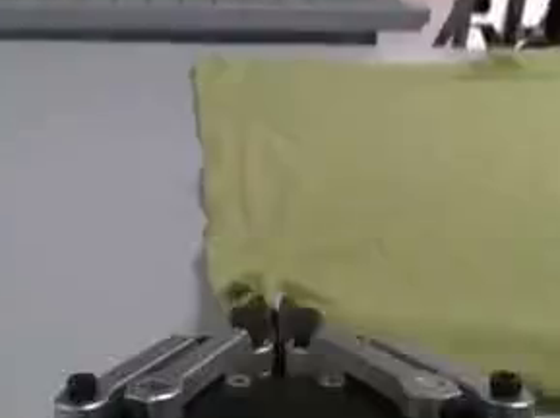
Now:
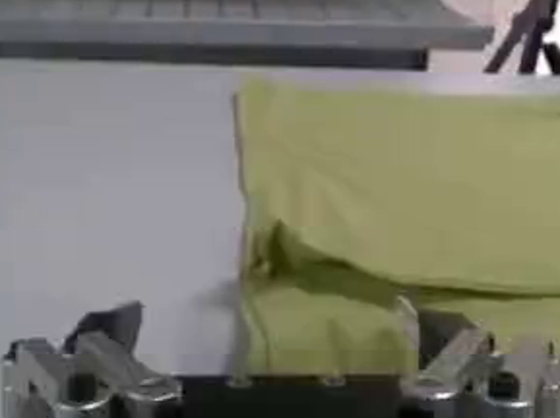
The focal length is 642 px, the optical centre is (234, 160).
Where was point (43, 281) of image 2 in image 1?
[46, 203]
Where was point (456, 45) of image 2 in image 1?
[399, 26]
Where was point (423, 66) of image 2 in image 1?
[369, 45]
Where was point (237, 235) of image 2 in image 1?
[196, 169]
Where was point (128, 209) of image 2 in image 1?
[109, 154]
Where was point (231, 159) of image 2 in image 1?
[191, 116]
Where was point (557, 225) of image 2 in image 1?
[446, 158]
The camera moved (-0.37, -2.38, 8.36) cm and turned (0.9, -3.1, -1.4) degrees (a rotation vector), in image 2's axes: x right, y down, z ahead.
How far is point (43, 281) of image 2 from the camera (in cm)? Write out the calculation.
Same point in image 1: (46, 203)
Lens distortion: small
Without the rotation = (46, 203) rotated by (-0.9, 3.1, 1.4) degrees = (82, 208)
Disparity in y = 208 - 281 = -73 px
Pixels from centre = 208 - 160 = 48 px
Depth = (focal length * move down - pixels from centre * move ahead) / disparity = (642 * (-2.38) - 48 * 8.36) / (-73) = (-1527.96 - 401.28) / (-73) = -1929.24 / (-73) = 26.4 cm
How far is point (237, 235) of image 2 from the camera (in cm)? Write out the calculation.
Same point in image 1: (196, 169)
Lens distortion: small
Without the rotation = (196, 169) rotated by (-0.9, 3.1, 1.4) degrees = (230, 179)
Disparity in y = 179 - 235 = -56 px
Pixels from centre = 179 - 160 = 19 px
Depth = (focal length * move down - pixels from centre * move ahead) / disparity = (642 * (-2.38) - 19 * 8.36) / (-56) = (-1527.96 - 158.84) / (-56) = -1686.8 / (-56) = 30.1 cm
